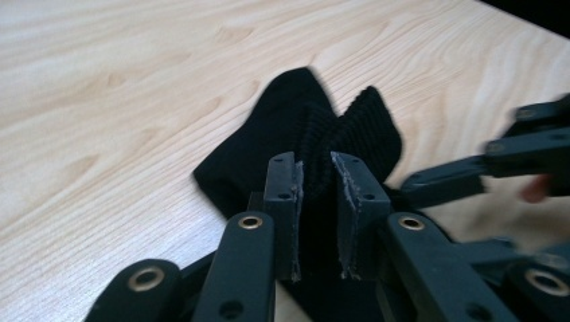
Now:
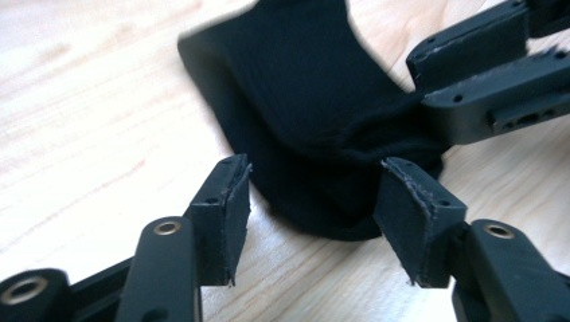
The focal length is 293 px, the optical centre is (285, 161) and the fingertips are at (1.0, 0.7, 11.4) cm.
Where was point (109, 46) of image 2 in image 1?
[136, 158]
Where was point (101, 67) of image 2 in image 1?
[130, 183]
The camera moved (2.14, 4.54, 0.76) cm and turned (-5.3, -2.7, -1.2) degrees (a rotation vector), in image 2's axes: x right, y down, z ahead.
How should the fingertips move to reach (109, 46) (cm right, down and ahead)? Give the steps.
Same point in image 1: (136, 158)
Lens distortion: small
Corrected for the turn = (136, 158) rotated by (5.3, 2.7, 1.2) degrees = (153, 128)
Parallax in y = 128 - 46 = 82 px
Pixels from centre = 128 - 161 = -33 px
Depth = (focal length * move down - pixels from centre * move ahead) / parallax = (293 * 4.54 - (-33) * 0.76) / 82 = (1330.22 - (-25.08)) / 82 = 1355.3 / 82 = 16.5 cm
Right of the camera: about -10.0 cm
Down from the camera: about -6.6 cm
From the fingertips = (right, down, depth) - fingertips = (-10.0, -6.6, 16.5) - (1.0, 0.7, 11.4) = (-11.0, -7.3, 5.1) cm
Is that point where the fingertips would close? no
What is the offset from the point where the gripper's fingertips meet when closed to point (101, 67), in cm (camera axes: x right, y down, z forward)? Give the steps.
Same point in image 1: (130, 183)
Lens distortion: small
Corrected for the turn = (130, 183) rotated by (5.3, 2.7, 1.2) degrees = (147, 153)
Parallax in y = 153 - 67 = 86 px
Pixels from centre = 153 - 161 = -8 px
Depth = (focal length * move down - pixels from centre * move ahead) / parallax = (293 * 4.54 - (-8) * 0.76) / 86 = (1330.22 - (-6.08)) / 86 = 1336.3 / 86 = 15.5 cm
Right of the camera = (x - centre x) * depth / focal length = (101 - 285) * 15.5 / 293 = -9.7 cm
Down from the camera = (y - centre y) * depth / focal length = (67 - 161) * 15.5 / 293 = -5.0 cm
From the fingertips = (right, down, depth) - fingertips = (-9.7, -5.0, 15.5) - (1.0, 0.7, 11.4) = (-10.7, -5.7, 4.1) cm
Is that point where the fingertips would close? no
